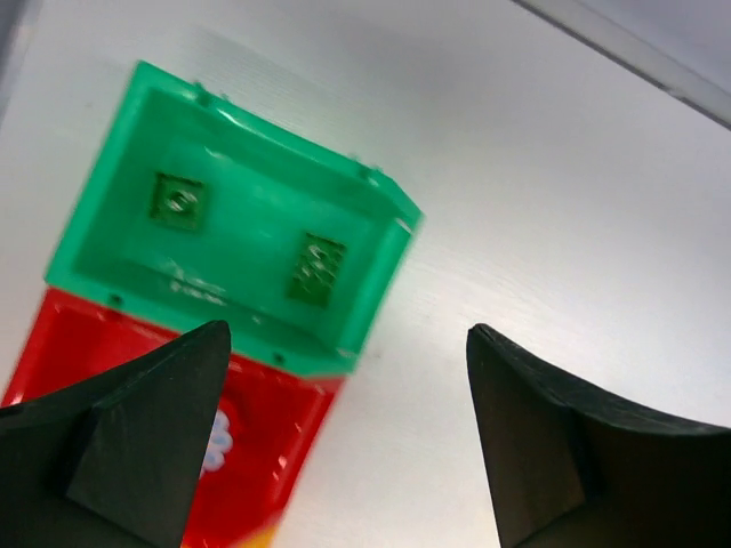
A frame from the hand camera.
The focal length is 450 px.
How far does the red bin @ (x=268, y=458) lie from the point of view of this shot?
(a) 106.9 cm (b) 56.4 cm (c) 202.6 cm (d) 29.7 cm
d
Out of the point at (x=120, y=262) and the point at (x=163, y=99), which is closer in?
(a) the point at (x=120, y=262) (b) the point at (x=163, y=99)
b
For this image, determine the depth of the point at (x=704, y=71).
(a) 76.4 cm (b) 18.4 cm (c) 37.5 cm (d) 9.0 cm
c
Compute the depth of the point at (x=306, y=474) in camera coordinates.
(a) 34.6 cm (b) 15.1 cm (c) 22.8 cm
a
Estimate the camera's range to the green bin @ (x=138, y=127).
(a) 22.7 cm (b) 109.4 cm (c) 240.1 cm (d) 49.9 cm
a
